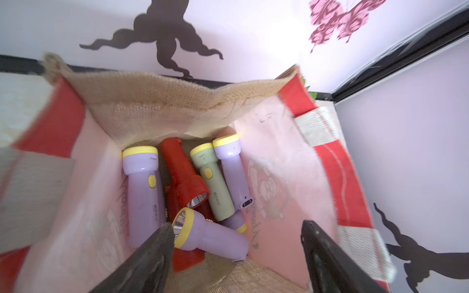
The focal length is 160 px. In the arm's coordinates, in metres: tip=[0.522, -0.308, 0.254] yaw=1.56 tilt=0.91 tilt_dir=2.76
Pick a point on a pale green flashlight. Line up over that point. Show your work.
Pale green flashlight: at (215, 187)
Spot straight below the gripper: (192, 218)
Gap right in the picture ≈ 0.039 m
Gap up in the picture ≈ 0.040 m
Picture right, in the arm's axes = (cos(yaw), sin(yaw)) = (cos(1.56), sin(1.56)) = (0.011, 1.000)
Picture up, in the arm's axes = (-sin(yaw), cos(yaw)) = (-1.000, 0.011)
Move = gap right × picture right + gap up × picture up = 0.039 × (0.011, 1.000) + 0.040 × (-1.000, 0.011) = (-0.040, 0.039) m
Goal = tip + move = (0.522, -0.308) + (-0.040, 0.039) = (0.482, -0.269) m
Length of the move = √((-0.040)² + 0.039²) = 0.056 m
Already lined up (within 0.02 m)? 0.056 ≥ 0.02, so no
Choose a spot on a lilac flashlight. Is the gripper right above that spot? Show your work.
Lilac flashlight: at (142, 198)
Spot straight below the gripper: (192, 218)
Gap right in the picture ≈ -0.063 m
Gap up in the picture ≈ 0.024 m
Picture right, in the arm's axes = (cos(yaw), sin(yaw)) = (cos(1.56), sin(1.56)) = (0.011, 1.000)
Picture up, in the arm's axes = (-sin(yaw), cos(yaw)) = (-1.000, 0.011)
Move = gap right × picture right + gap up × picture up = -0.063 × (0.011, 1.000) + 0.024 × (-1.000, 0.011) = (-0.025, -0.063) m
Goal = tip + move = (0.522, -0.308) + (-0.025, -0.063) = (0.497, -0.371) m
Length of the move = √((-0.025)² + (-0.063)²) = 0.068 m
Lined up (within 0.02 m)? 0.068 ≥ 0.02, so no
